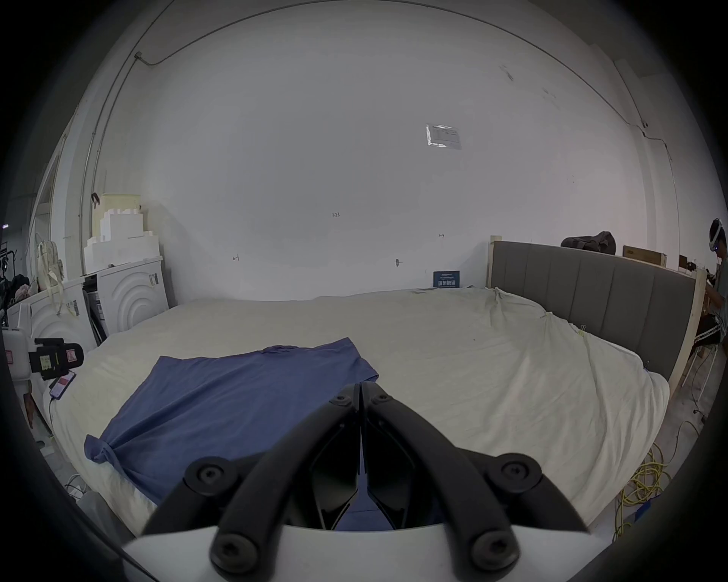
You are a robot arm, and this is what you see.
sensor-to-spot at pixel <347, 258> distance: 119.5 centimeters
farther from viewpoint the spot at pixel <225, 386> vs the spot at pixel <443, 235>: the spot at pixel <443, 235>
the spot at pixel <436, 285> depth value: 125.3 centimeters
distance the spot at pixel <225, 386> to the spot at pixel <425, 379>: 47.7 centimeters
